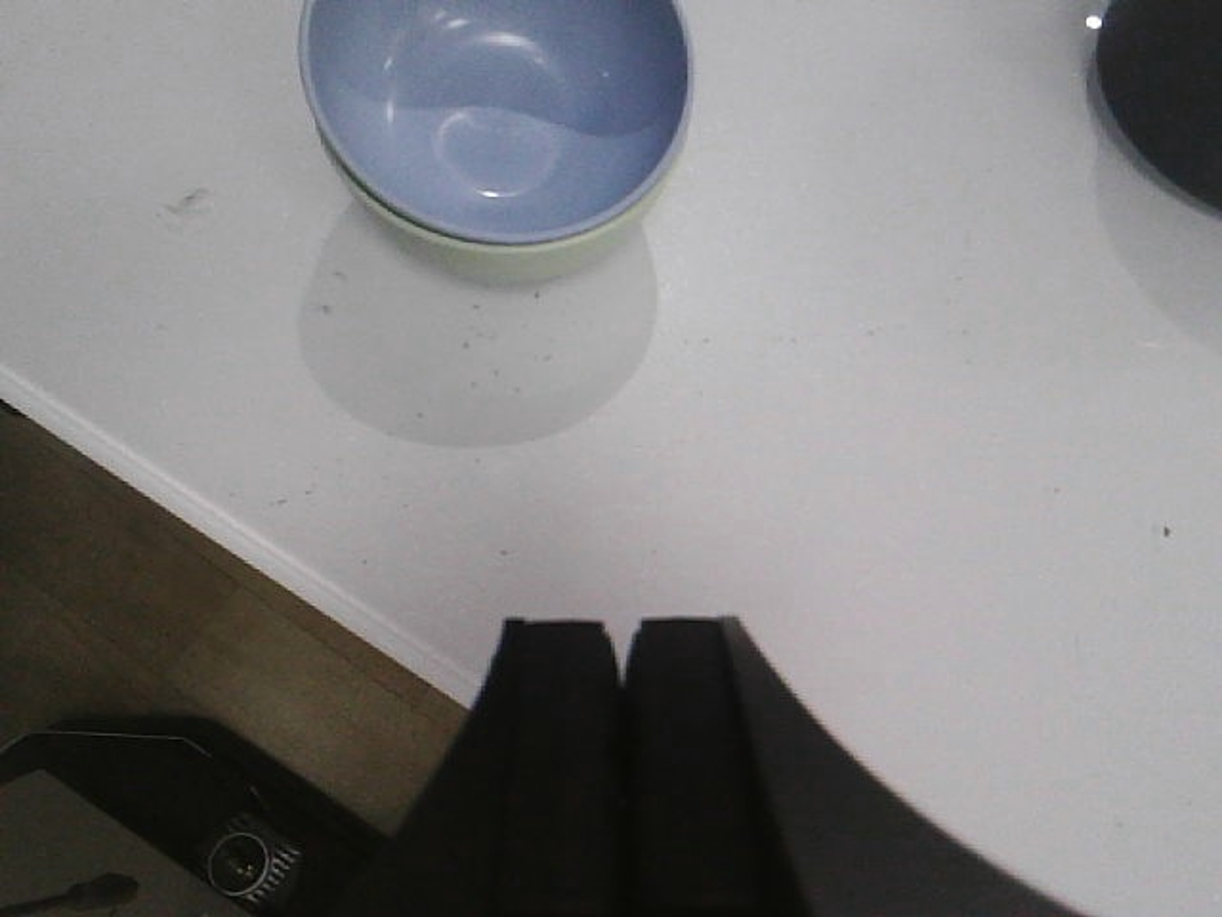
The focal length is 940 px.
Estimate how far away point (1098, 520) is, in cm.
35.9
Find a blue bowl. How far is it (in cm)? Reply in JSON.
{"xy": [503, 123], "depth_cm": 38.4}
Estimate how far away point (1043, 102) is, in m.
0.437
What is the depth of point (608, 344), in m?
0.371
